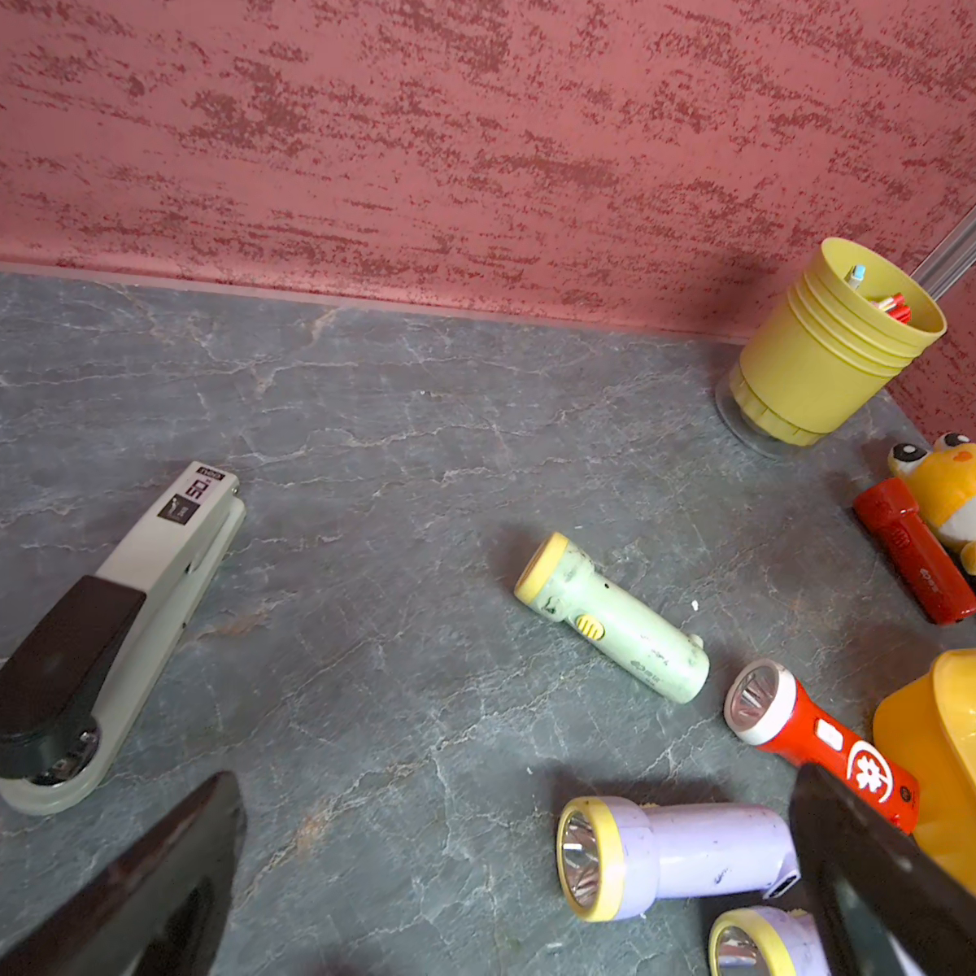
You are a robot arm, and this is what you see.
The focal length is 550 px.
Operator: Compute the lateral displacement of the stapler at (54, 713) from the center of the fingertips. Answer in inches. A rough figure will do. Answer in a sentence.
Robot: Taken left-right from the claw, the stapler at (54, 713) is located 6 in left.
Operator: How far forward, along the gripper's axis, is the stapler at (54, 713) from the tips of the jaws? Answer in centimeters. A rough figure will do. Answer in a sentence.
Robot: The forward distance from the fingertips along the approach axis to the stapler at (54, 713) is 7 cm.
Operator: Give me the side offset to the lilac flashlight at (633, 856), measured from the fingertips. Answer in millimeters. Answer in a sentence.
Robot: The horizontal offset in the image from the tool tip to the lilac flashlight at (633, 856) is 51 mm right.
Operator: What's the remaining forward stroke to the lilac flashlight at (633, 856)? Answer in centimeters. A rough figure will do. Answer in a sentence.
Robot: Along where the gripper points, the separation between its tips and the lilac flashlight at (633, 856) is 8 cm.
